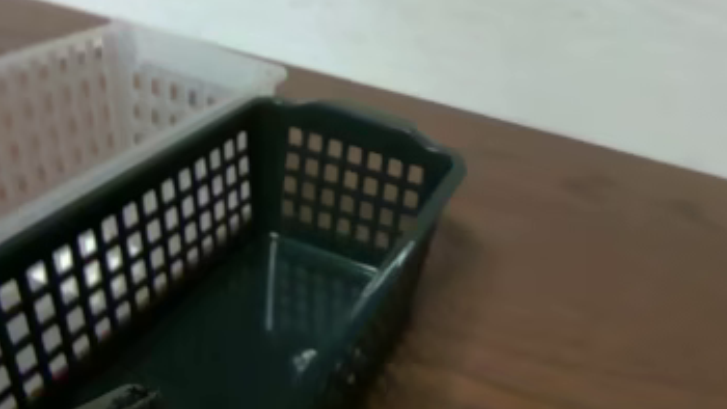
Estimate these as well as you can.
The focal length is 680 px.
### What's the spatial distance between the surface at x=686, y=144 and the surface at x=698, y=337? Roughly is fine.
10 inches

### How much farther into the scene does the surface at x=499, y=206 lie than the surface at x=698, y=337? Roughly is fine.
4 inches

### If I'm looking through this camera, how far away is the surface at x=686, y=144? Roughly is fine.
23 inches

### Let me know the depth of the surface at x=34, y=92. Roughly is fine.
15 inches

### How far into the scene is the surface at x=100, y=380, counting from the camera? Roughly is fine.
12 inches

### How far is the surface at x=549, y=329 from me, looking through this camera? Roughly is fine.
15 inches

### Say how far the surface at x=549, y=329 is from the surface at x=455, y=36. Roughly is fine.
12 inches

